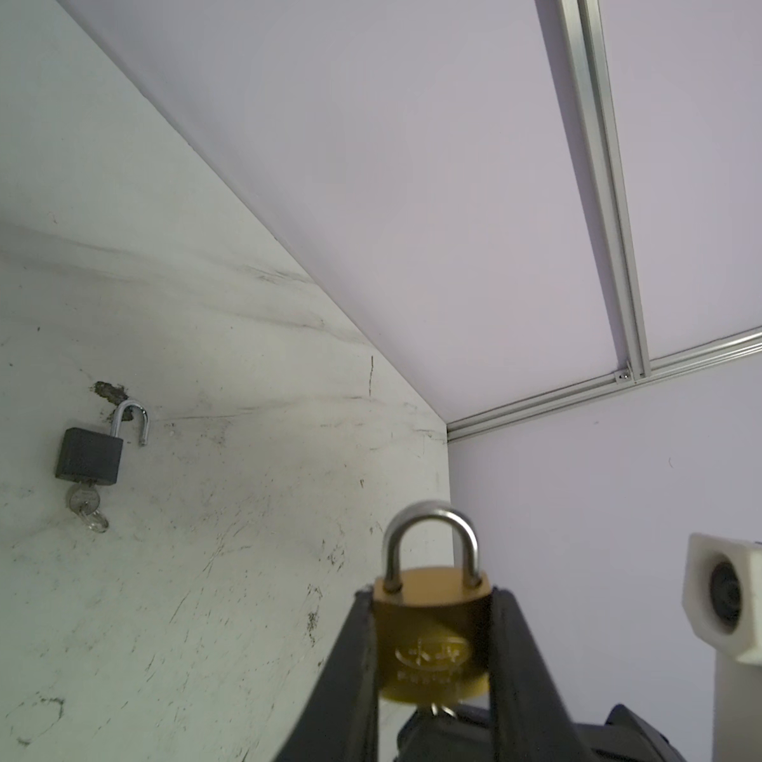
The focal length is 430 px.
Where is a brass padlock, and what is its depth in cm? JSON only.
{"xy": [432, 601], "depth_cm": 8.6}
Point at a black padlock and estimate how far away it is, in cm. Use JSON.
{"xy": [89, 453], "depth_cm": 26.8}
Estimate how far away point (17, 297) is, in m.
0.266
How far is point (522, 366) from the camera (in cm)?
78.8
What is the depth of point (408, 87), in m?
0.431
